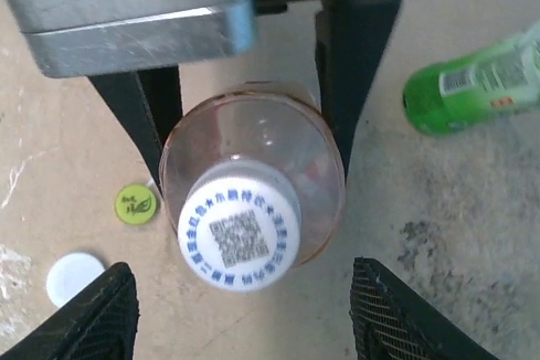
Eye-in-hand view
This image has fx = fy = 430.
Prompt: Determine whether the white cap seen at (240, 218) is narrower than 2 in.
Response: Yes.

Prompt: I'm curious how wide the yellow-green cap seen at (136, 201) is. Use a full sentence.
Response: The yellow-green cap seen at (136, 201) has a width of 1.2 in.

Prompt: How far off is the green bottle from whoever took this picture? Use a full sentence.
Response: Looking through the camera, the green bottle is about 11.4 in away.

